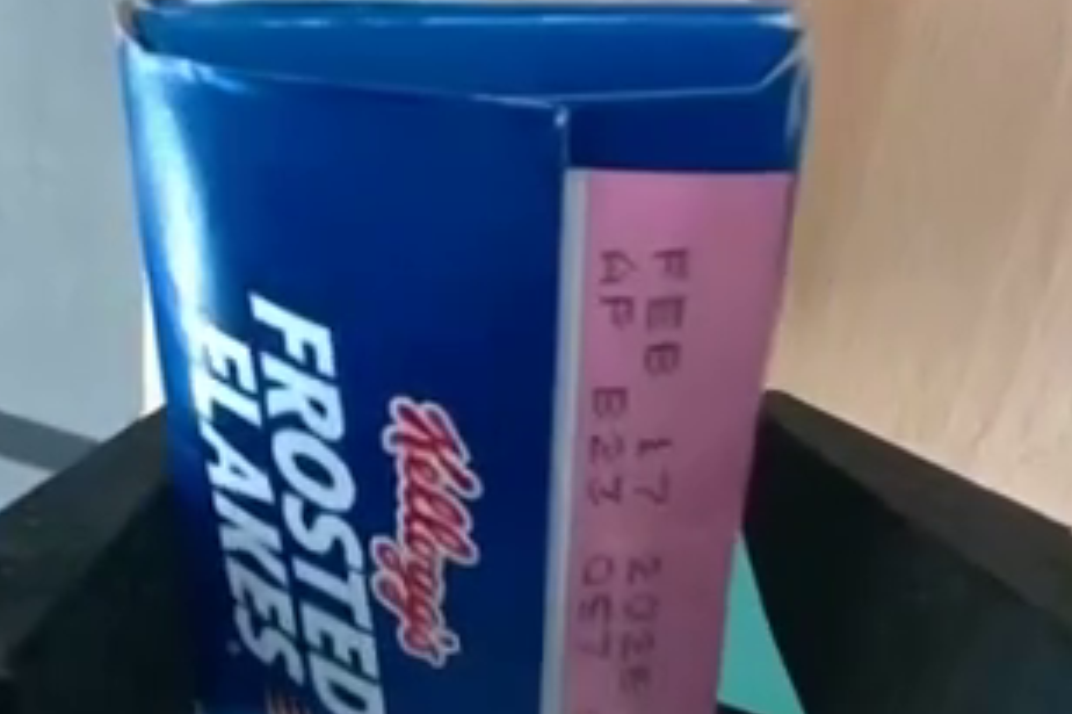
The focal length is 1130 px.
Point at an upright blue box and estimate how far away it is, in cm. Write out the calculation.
Pixel: (447, 336)
Endpoints: (165, 379), (763, 379)
Span in pixels = 763 - 165 = 598 px
True span: about 3.9 cm
Distance from the camera = focal length * true span / span in pixels = 1130 * 3.9 / 598 = 7.4 cm
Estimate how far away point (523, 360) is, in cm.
6.8
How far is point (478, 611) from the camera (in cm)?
7.6
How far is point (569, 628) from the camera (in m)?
0.076
